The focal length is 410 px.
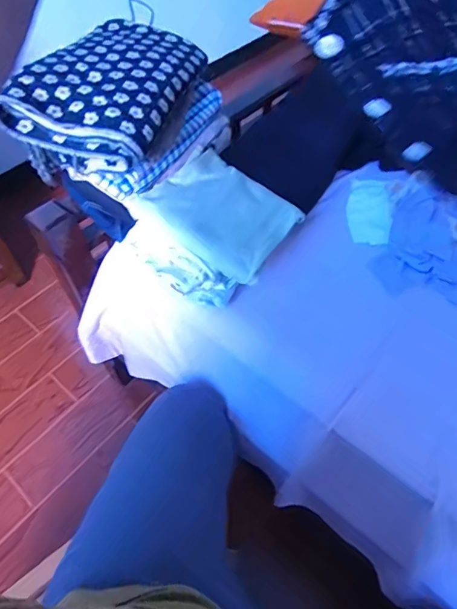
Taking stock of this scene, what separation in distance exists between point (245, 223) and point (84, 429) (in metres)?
0.826

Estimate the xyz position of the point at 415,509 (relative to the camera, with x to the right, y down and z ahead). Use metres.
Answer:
(0.240, 0.263, 0.533)

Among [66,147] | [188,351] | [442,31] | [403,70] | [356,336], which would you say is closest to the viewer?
[442,31]

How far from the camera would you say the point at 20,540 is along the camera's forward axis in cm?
99.6

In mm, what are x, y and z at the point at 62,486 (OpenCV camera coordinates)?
(-427, 469, 1067)

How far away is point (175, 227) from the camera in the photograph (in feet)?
2.000

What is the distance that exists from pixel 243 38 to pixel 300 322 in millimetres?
2228

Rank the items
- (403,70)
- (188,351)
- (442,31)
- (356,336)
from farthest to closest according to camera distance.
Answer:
(188,351), (356,336), (403,70), (442,31)

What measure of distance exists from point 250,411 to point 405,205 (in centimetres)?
47.6

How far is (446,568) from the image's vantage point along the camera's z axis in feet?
1.761

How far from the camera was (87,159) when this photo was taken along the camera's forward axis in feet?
1.867

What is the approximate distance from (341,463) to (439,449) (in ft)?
0.423

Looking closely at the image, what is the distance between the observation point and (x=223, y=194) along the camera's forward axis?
656 millimetres

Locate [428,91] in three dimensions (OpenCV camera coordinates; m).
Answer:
(0.161, -0.171, 0.333)

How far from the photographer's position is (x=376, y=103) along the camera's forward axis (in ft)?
1.289

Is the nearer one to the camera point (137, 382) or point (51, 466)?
point (51, 466)

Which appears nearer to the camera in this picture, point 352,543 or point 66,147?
point 66,147

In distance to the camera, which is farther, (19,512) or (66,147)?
(19,512)

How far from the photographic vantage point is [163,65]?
24.77 inches

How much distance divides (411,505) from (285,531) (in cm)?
37.2

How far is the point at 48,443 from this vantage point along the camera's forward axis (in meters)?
1.144

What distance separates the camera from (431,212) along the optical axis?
0.758 meters

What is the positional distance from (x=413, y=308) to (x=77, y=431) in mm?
940
